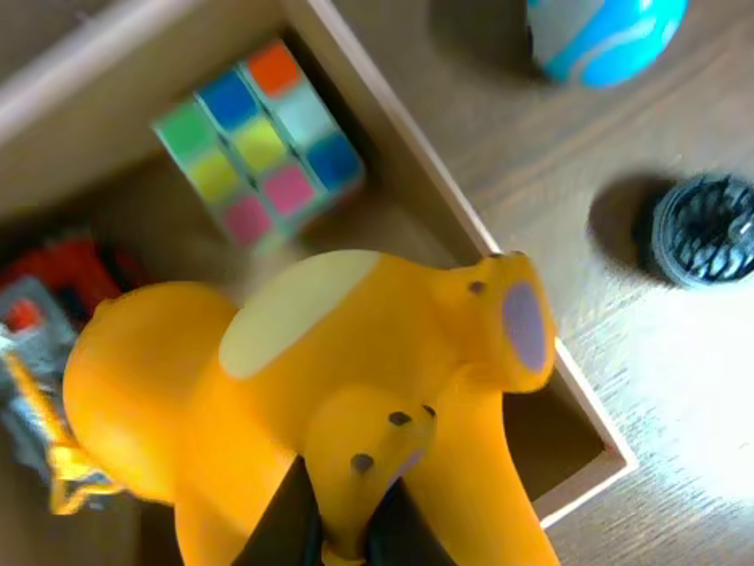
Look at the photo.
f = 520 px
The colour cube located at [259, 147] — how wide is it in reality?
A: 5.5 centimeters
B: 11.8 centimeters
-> A
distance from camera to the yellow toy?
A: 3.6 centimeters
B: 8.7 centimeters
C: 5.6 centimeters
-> B
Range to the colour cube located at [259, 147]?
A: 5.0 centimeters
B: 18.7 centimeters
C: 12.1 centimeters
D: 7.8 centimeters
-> B
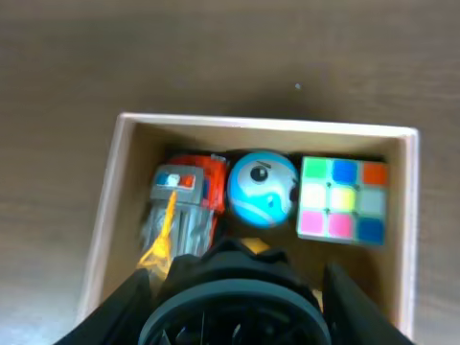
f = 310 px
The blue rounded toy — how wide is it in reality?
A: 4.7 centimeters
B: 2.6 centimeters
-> A
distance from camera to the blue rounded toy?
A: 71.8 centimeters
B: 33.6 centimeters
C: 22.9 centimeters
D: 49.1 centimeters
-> C
